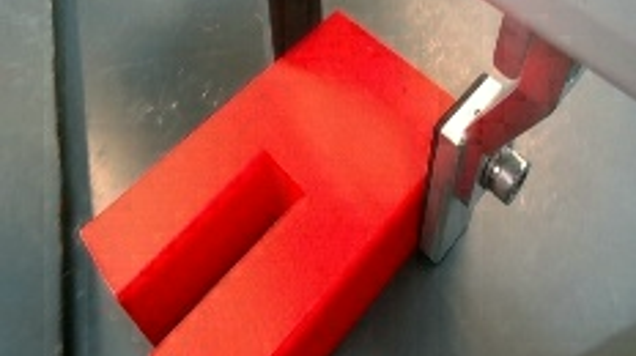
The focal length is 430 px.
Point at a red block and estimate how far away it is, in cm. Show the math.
Position in the image: (302, 250)
Endpoints: (173, 151), (365, 306)
Span in the image = √((365 - 173)² + (306 - 151)²) = 247 px
True span ≈ 7.2 cm
Distance from the camera = focal length × true span / span in the image = 430 × 7.2 / 247 = 12.5 cm
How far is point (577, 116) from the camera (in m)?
0.158
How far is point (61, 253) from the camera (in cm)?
13.4
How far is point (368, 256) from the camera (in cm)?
12.1
